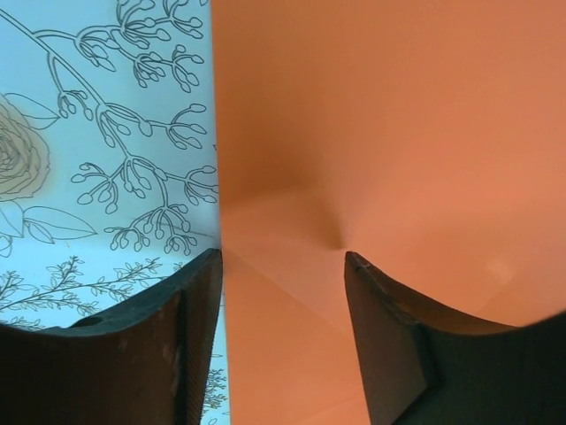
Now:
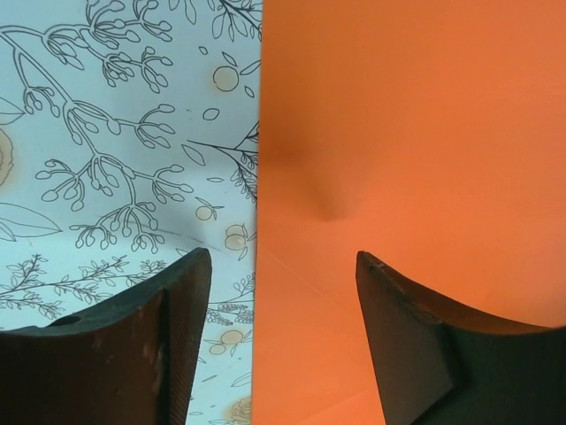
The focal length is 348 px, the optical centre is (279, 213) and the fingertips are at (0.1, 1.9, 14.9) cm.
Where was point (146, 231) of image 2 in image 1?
[178, 233]
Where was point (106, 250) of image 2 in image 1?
[140, 252]
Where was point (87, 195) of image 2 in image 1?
[121, 197]
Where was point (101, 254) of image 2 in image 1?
[135, 256]
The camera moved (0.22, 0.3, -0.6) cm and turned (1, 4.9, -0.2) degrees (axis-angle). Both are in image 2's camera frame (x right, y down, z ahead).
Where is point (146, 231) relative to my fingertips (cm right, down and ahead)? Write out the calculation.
In image 1: (178, 233)
Lens distortion: small
With the camera's turn undone = (178, 233) rotated by (-1, -4.9, 0.2) degrees = (145, 239)
Parallax in y = 239 - 231 = 8 px, too small to triangulate
Estimated depth ≈ 14.6 cm
Right of the camera = (x - centre x) × depth / focal length = (146 - 279) × 14.6 / 348 = -5.6 cm
Down from the camera = (y - centre y) × depth / focal length = (231 - 213) × 14.6 / 348 = 0.8 cm
From the fingertips = (right, down, depth) - fingertips = (-5.6, 0.8, 14.6) - (0.1, 1.9, 14.9) = (-5.7, -1.1, -0.3) cm
Between the fingers? no
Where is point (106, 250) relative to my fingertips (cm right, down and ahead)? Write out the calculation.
In image 1: (140, 252)
Lens distortion: small
With the camera's turn undone = (140, 252) rotated by (-1, -4.9, 0.2) degrees = (104, 259)
Parallax in y = 259 - 250 = 9 px, too small to triangulate
Estimated depth ≈ 14.6 cm
Right of the camera = (x - centre x) × depth / focal length = (106 - 279) × 14.6 / 348 = -7.3 cm
Down from the camera = (y - centre y) × depth / focal length = (250 - 213) × 14.6 / 348 = 1.6 cm
From the fingertips = (right, down, depth) - fingertips = (-7.3, 1.6, 14.6) - (0.1, 1.9, 14.9) = (-7.4, -0.3, -0.3) cm
Between the fingers? no
